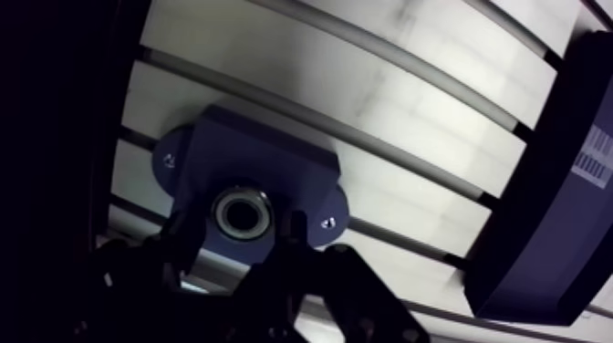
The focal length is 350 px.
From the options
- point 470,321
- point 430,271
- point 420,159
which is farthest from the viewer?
point 470,321

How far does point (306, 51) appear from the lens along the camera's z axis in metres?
0.168

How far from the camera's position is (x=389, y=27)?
161mm

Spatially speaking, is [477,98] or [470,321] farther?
[470,321]

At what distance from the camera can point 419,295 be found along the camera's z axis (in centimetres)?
23.9

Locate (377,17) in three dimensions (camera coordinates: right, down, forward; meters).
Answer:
(0.037, -0.082, 0.159)

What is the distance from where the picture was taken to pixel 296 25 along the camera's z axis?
16.2cm

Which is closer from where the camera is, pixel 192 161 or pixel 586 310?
pixel 192 161

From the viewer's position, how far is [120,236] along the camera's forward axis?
22.0 cm

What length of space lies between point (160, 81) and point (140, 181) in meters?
0.065

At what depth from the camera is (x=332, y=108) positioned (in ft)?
0.593

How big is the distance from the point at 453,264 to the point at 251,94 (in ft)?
0.591

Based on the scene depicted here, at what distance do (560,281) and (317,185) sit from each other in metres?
0.234

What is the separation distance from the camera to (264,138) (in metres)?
0.168

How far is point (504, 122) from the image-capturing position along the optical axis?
0.188m

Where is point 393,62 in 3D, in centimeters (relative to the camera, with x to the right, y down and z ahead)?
(4.8, -6.3, 17.4)

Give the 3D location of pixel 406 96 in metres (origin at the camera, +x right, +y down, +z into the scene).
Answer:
(0.055, -0.045, 0.177)

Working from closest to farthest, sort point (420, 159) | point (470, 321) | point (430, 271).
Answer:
point (420, 159) < point (430, 271) < point (470, 321)

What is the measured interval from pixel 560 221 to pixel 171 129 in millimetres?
268

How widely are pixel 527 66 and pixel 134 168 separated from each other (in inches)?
9.61

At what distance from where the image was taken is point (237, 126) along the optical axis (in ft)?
0.549

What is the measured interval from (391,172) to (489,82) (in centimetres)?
7.8
